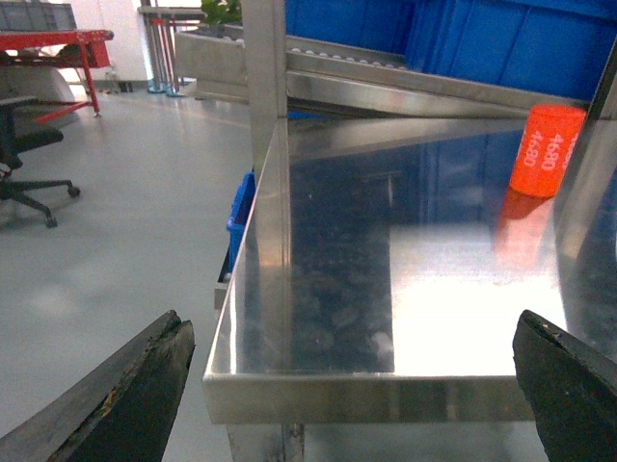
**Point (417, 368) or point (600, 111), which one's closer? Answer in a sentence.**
Point (417, 368) is in front.

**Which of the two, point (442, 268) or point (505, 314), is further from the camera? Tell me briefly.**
point (442, 268)

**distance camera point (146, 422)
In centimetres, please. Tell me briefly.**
Approximately 7.8cm.

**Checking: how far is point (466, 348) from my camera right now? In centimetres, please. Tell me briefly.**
22.2cm from the camera.

